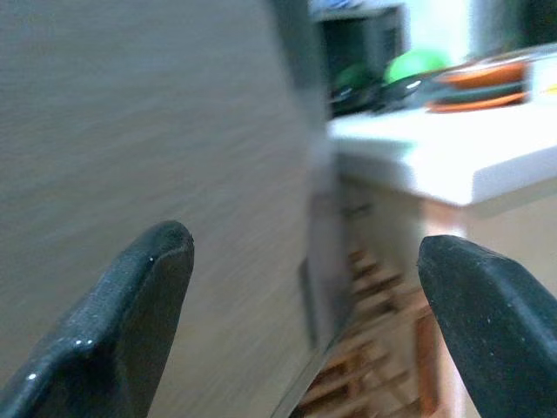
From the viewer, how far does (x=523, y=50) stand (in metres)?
0.802

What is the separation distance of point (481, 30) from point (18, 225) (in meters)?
1.163

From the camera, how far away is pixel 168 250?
0.265 ft

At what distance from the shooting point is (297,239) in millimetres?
254

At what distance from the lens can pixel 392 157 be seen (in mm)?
416

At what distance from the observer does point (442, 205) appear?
1.203ft

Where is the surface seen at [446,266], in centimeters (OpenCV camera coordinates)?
(4.0, 1.4, 8.6)

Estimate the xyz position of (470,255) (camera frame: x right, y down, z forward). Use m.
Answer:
(0.042, 0.010, 0.078)

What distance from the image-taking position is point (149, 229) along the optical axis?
9.1 centimetres

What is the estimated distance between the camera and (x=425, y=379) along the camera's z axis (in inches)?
17.64

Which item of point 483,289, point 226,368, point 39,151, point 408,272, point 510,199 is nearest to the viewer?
point 483,289

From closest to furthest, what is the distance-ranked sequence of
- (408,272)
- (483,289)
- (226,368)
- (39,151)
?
(483,289) < (39,151) < (226,368) < (408,272)

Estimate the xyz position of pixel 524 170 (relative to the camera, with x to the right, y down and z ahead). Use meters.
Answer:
(0.239, -0.039, 0.347)

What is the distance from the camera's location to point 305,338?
0.898 feet

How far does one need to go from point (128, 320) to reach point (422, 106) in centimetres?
89.4

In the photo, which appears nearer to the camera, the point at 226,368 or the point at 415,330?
the point at 226,368

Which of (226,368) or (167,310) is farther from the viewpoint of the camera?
(226,368)

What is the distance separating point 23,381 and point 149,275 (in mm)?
25

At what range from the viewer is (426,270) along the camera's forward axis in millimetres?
98

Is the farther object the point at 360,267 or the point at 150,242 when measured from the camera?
the point at 360,267

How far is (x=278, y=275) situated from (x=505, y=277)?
17.7cm

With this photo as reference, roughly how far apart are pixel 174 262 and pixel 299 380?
22.3 centimetres

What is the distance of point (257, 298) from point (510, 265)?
6.41 inches
